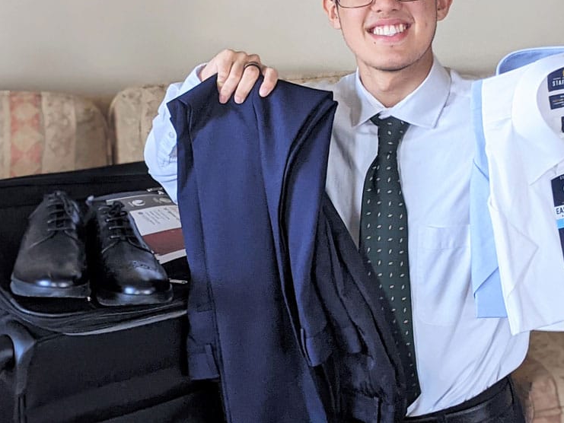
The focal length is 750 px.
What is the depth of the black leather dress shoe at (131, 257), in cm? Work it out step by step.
Edge pixels: (119, 201), (119, 306)
True span across the line of sight ≈ 15.3 cm
Span in the image = 306 - 201 = 105 px
Depth = focal length * true span / span in the image = 750 * 15.3 / 105 = 109.3 cm
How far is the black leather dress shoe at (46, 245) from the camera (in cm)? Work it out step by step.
Edge pixels: (54, 191), (54, 298)
True span across the line of sight ≈ 15.4 cm
Span in the image = 298 - 191 = 107 px
Depth = focal length * true span / span in the image = 750 * 15.4 / 107 = 107.9 cm
